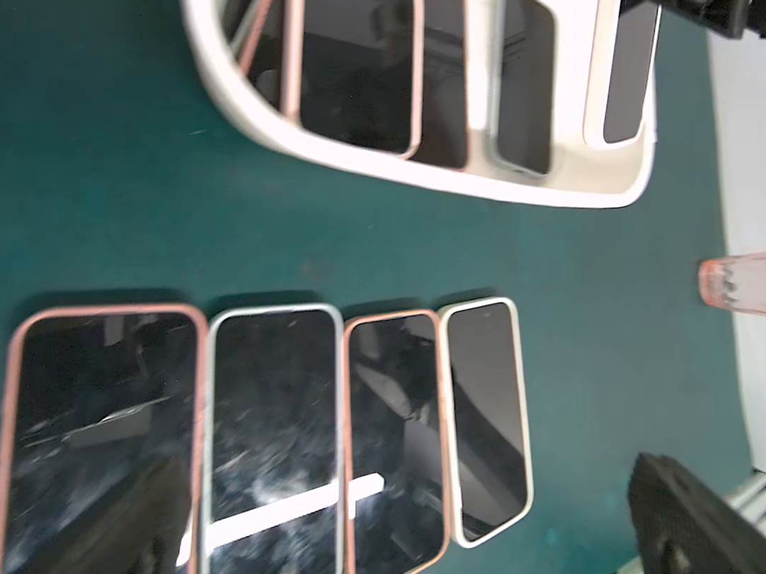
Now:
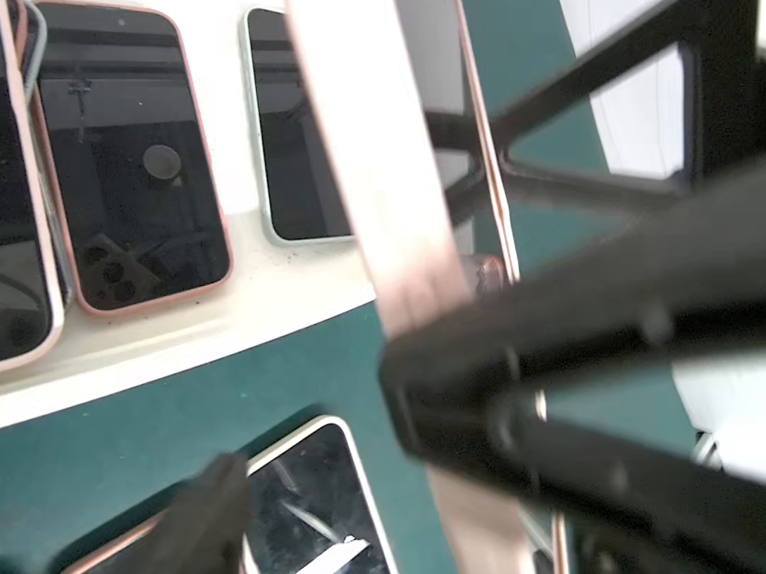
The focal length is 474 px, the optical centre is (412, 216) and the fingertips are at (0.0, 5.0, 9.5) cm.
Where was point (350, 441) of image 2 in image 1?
[514, 319]
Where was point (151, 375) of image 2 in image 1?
[441, 186]
